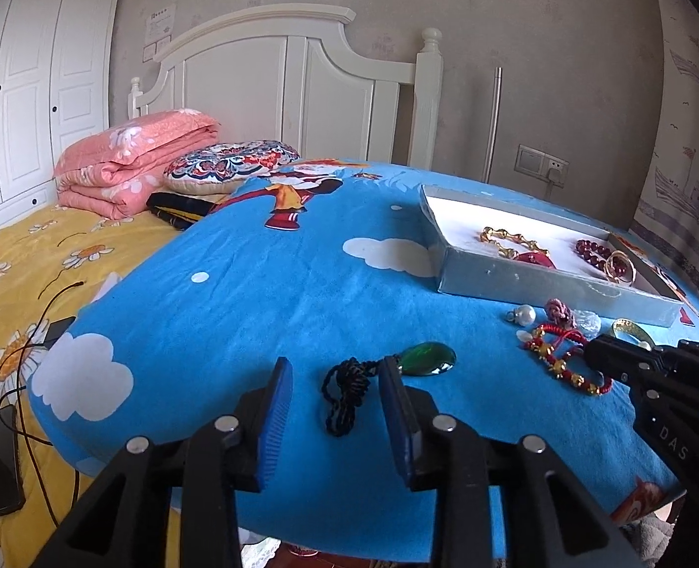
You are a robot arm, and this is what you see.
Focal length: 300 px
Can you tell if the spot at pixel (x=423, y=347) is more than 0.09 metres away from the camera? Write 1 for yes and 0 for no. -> 1
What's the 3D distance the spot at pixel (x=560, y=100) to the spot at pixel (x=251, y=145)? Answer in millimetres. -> Around 932 millimetres
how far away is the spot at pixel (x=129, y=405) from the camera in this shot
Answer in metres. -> Around 0.100 metres
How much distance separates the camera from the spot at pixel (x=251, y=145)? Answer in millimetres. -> Around 764 millimetres
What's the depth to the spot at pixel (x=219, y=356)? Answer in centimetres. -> Around 13.4 centimetres
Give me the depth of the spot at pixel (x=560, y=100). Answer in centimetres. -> Around 62.4 centimetres
